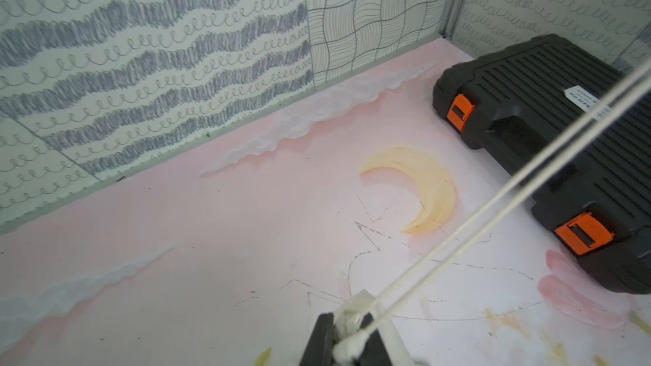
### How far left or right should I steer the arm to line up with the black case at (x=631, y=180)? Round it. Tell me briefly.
My estimate is 35 centimeters right.

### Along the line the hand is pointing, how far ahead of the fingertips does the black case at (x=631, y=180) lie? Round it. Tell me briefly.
21 centimeters forward.

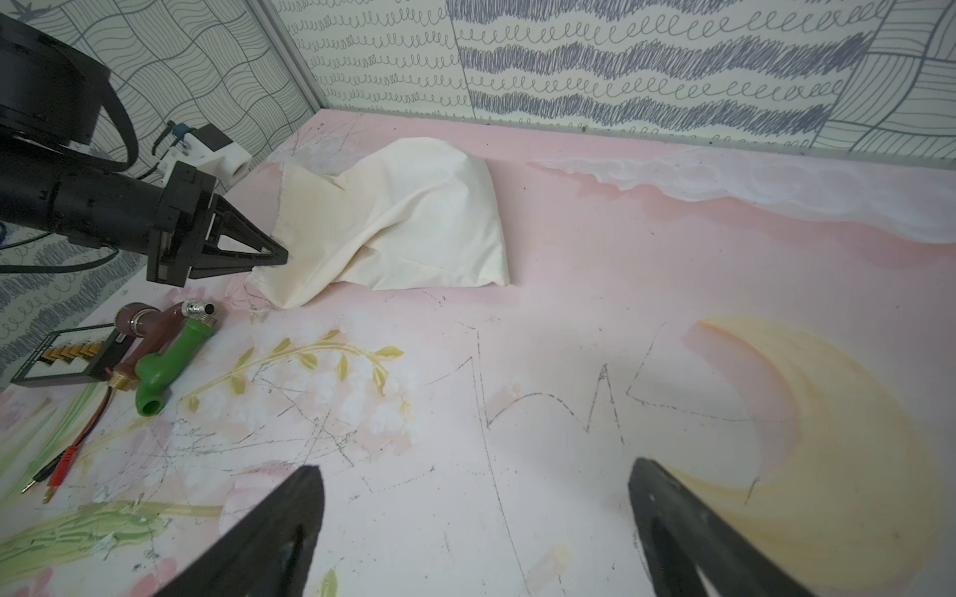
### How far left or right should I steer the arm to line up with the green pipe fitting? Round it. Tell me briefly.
My estimate is 34 centimeters left.

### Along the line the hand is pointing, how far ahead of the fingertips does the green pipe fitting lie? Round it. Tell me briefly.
22 centimeters forward.

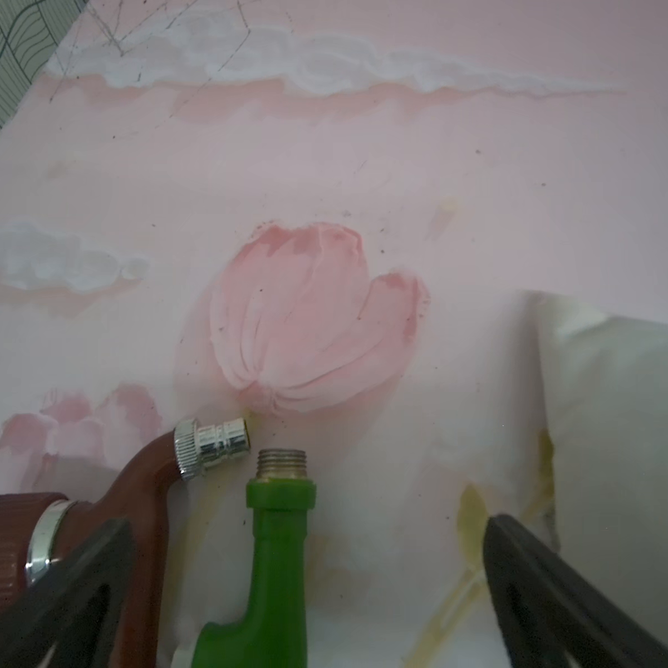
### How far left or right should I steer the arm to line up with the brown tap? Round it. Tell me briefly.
My estimate is 10 centimeters left.

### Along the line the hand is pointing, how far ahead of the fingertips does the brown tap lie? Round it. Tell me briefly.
2 centimeters forward.

